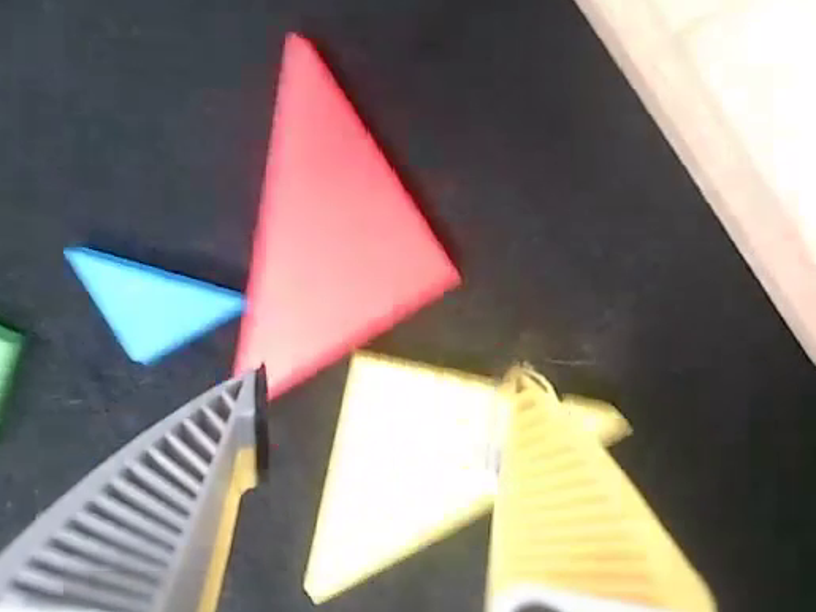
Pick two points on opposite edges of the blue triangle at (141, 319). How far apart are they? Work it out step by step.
Actual size ≈ 2.5 cm
Edge pixels: (131, 356), (157, 268)
Size in pixels = √((157 - 131)² + (356 - 268)²) = 92 px
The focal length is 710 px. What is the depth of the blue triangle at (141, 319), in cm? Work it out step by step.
Depth = focal length × actual size / size in pixels = 710 × 2.5 / 92 = 19.3 cm
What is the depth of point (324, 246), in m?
0.188
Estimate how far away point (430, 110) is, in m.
0.184
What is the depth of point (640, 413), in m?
0.186
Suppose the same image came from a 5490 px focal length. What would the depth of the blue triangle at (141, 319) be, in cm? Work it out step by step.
Depth = focal length × actual size / size in pixels = 5490 × 2.5 / 92 = 149.2 cm
